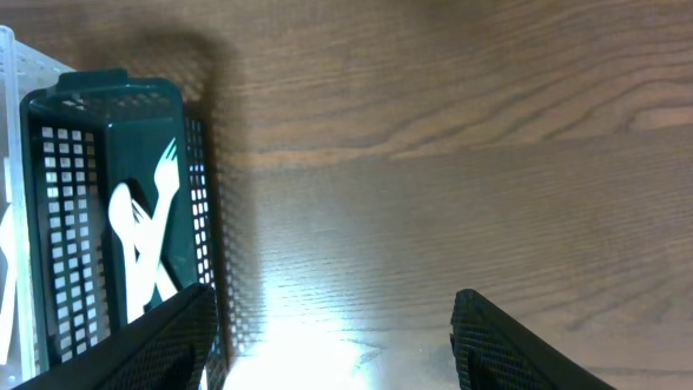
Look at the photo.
how far is the hand from the black container near (x=103, y=120) at the finger tips
Report lengths in inches. -> 13.8 inches
In gripper-forward terms, how far away is the white basket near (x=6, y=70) from the tips? Report lengths in inches. -> 8.8 inches
gripper to the white basket: go left or go right? -> Left
